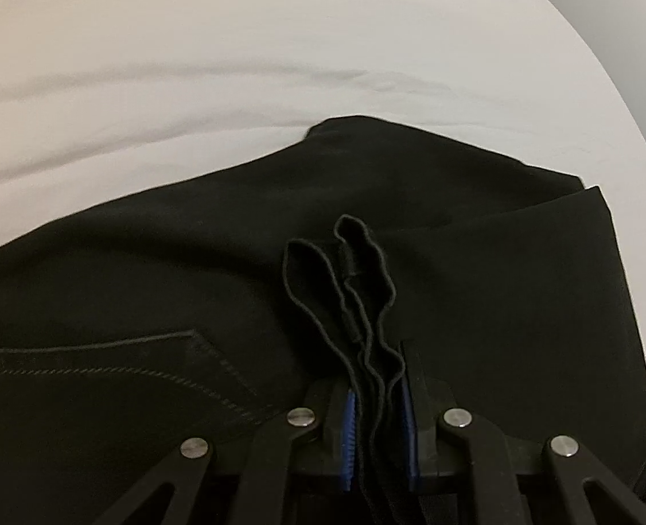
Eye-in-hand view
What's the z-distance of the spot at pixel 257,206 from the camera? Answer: Roughly 15 centimetres
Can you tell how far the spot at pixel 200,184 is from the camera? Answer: Roughly 15 centimetres
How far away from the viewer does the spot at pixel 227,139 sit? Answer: Roughly 17 centimetres
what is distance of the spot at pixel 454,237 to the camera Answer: Roughly 17 centimetres
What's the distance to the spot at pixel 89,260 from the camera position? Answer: Roughly 12 centimetres
